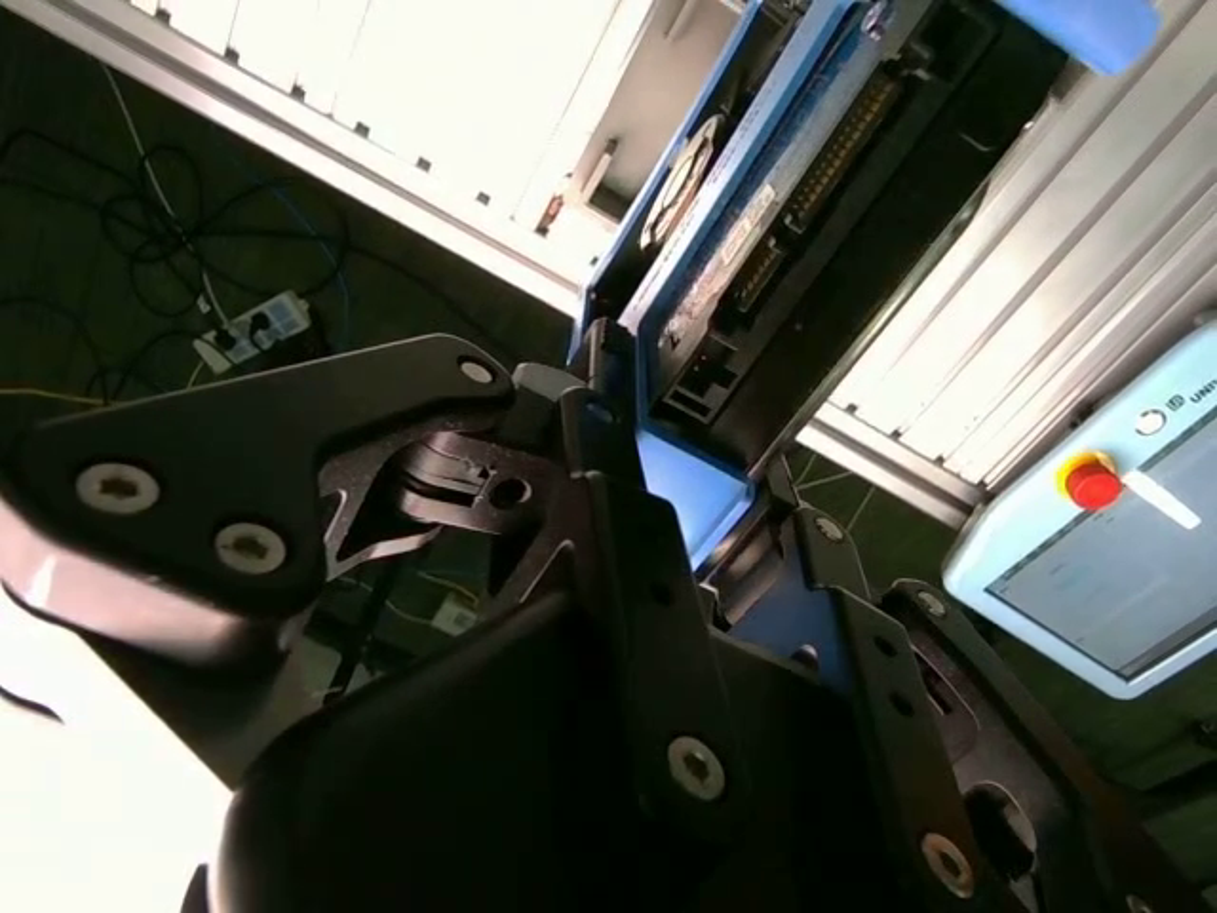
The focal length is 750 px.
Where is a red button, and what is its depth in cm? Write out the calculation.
Position in the image: (1092, 485)
Edges: (1074, 467), (1112, 505)
Apparent size = sqrt((1112 - 1074)**2 + (505 - 467)**2) = 54 px
Actual size ~ 3.3 cm
Distance = focal length * actual size / apparent size = 750 * 3.3 / 54 = 45.8 cm
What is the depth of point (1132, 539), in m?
0.517
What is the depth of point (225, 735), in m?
0.064
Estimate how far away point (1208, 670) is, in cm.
172.3
